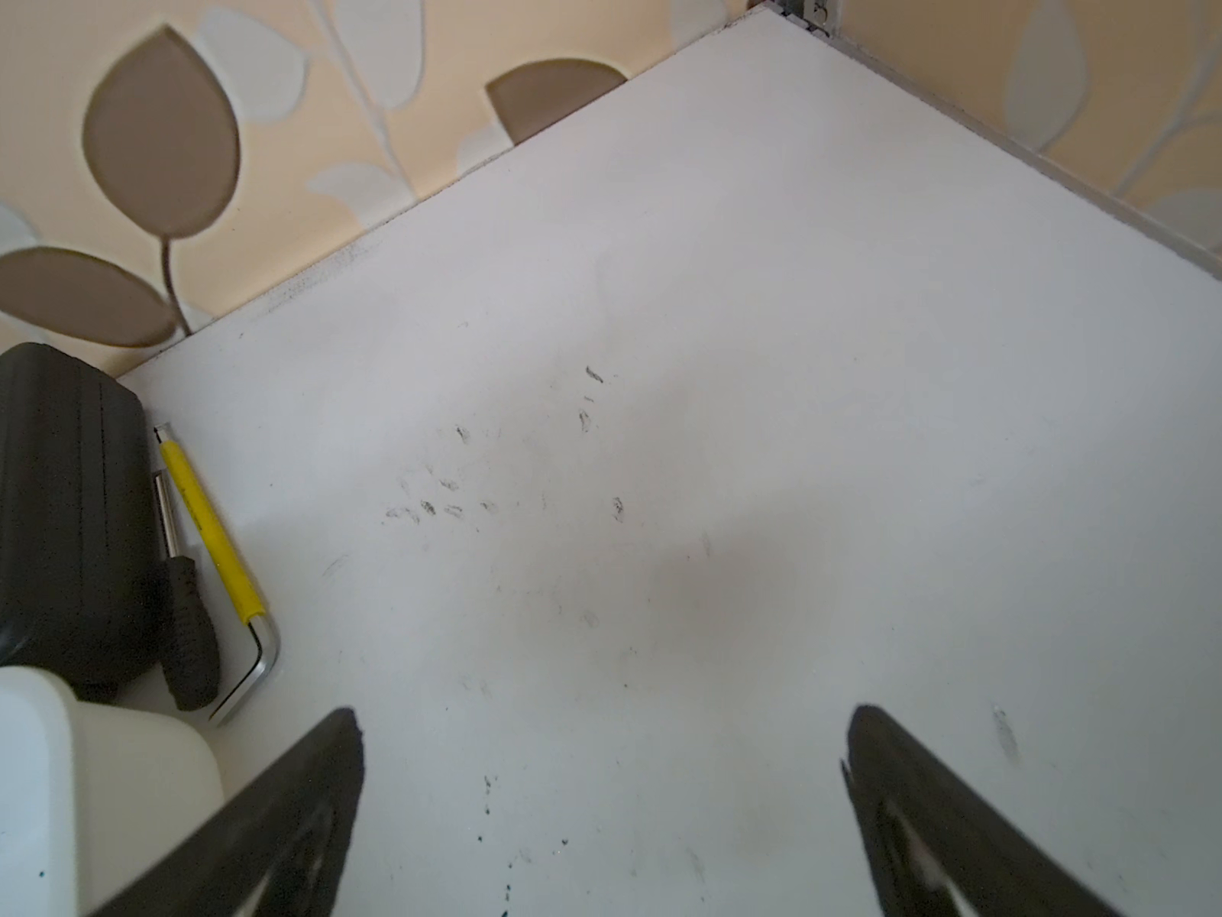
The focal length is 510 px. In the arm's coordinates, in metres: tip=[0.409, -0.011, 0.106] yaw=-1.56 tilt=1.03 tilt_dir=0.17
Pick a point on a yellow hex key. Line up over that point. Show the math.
Yellow hex key: pixel (211, 532)
Going straight down, the gripper lands at: (672, 760)
Offset right in the picture ≈ -0.223 m
Offset up in the picture ≈ 0.092 m
Picture right, in the arm's axes = (cos(yaw), sin(yaw)) = (cos(-1.56), sin(-1.56)) = (0.011, -1.000)
Picture up, in the arm's axes = (-sin(yaw), cos(yaw)) = (1.000, 0.011)
Move = offset right * picture right + offset up * picture up = -0.223 * (0.011, -1.000) + 0.092 * (1.000, 0.011) = (0.090, 0.224) m
New position = tip + move = (0.409, -0.011) + (0.090, 0.224) = (0.499, 0.213) m
Length of the move = sqrt(0.090^2 + 0.224^2) = 0.241 m
Lined up already (within 0.02 m)? 0.241 >= 0.02, so no
